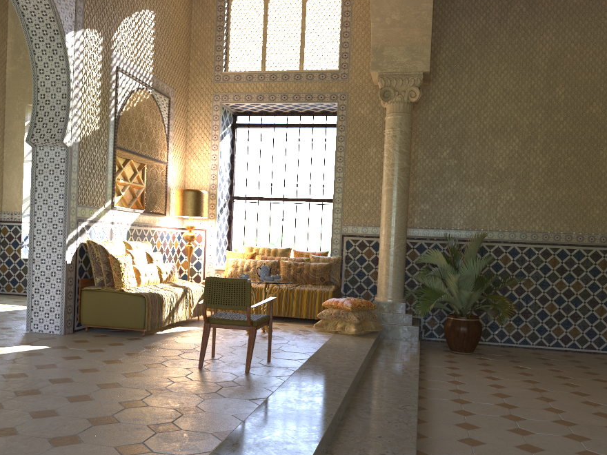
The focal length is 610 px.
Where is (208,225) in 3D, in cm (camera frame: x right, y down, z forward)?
(-230, -4, 1476)

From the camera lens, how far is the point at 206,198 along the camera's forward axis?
550 inches

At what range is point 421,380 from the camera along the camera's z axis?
9.50m

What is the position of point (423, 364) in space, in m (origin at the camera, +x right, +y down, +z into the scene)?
(2.15, 2.45, 10.88)

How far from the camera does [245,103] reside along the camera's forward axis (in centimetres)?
1474

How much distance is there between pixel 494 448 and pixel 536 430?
3.40 feet

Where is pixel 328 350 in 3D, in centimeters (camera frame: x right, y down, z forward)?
(40, 198, 971)

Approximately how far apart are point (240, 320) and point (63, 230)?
383cm

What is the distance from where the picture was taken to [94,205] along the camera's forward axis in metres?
10.9

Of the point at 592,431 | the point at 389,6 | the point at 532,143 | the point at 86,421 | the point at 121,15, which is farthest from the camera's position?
the point at 532,143

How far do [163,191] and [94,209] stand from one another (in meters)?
3.06

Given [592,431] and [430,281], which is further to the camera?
[430,281]

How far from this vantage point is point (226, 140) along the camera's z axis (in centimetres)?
1527

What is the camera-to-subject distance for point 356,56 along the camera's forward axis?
1422cm

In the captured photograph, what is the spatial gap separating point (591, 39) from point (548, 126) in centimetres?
198

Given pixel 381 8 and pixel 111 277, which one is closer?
pixel 111 277

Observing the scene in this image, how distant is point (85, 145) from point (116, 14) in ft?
8.84

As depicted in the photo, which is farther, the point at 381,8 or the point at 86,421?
the point at 381,8

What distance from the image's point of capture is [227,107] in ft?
50.0

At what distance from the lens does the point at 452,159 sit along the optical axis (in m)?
13.7

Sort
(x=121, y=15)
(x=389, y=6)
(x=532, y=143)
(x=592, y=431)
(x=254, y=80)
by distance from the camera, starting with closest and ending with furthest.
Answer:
(x=592, y=431)
(x=121, y=15)
(x=389, y=6)
(x=532, y=143)
(x=254, y=80)

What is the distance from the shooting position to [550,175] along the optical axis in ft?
43.7

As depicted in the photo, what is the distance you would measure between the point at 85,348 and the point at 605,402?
7.56 m
